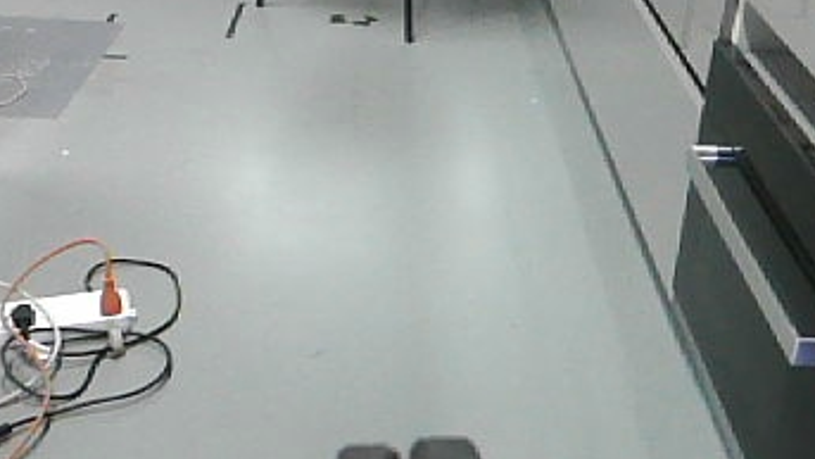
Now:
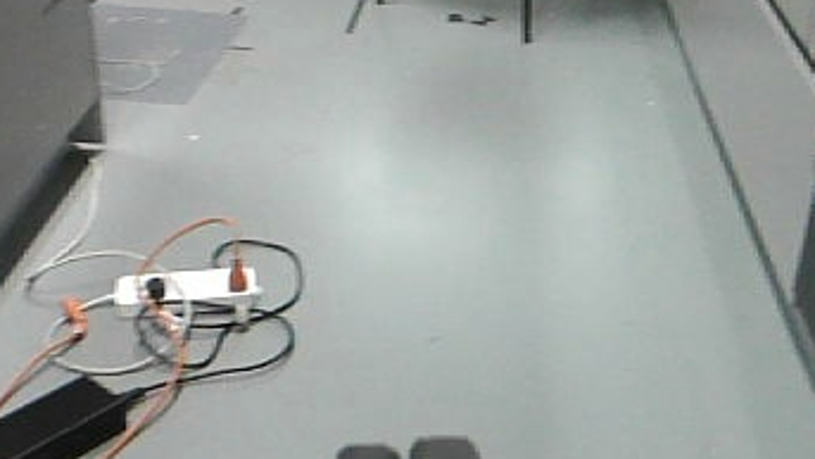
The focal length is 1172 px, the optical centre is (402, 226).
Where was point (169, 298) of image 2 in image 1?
[37, 326]
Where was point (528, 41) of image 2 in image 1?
[411, 41]
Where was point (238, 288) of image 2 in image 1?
[112, 312]
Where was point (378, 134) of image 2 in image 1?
[260, 142]
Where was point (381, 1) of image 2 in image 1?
[261, 3]
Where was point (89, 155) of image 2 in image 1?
out of view
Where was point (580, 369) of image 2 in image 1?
[469, 378]
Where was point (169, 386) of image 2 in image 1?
[38, 420]
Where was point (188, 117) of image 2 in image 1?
[59, 131]
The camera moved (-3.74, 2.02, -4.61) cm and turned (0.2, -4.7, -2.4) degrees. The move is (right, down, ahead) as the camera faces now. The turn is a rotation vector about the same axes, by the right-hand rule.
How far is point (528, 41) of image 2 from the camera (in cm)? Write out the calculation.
Match in image 1: (411, 41)
Lens distortion: small
Corrected for the turn = (411, 41) rotated by (-0.2, 4.7, 2.4) degrees = (515, 47)
Parallax in x = 515 - 528 = -13 px
Pixels from centre = 515 - 402 = 113 px
Depth = (focal length × move right - pixels from centre × move ahead) / parallax = (1172 × (-3.74) - 113 × (-4.61)) / (-13) = (-4383.28 - (-520.93)) / (-13) = -3862.35 / (-13) = 297.1 cm
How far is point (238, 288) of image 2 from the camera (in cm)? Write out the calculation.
Match in image 1: (112, 312)
Lens distortion: small
Corrected for the turn = (112, 312) rotated by (-0.2, 4.7, 2.4) degrees = (209, 305)
Parallax in x = 209 - 238 = -29 px
Pixels from centre = 209 - 402 = -193 px
Depth = (focal length × move right - pixels from centre × move ahead) / parallax = (1172 × (-3.74) - (-193) × (-4.61)) / (-29) = (-4383.28 - 889.73) / (-29) = -5273.01 / (-29) = 181.8 cm
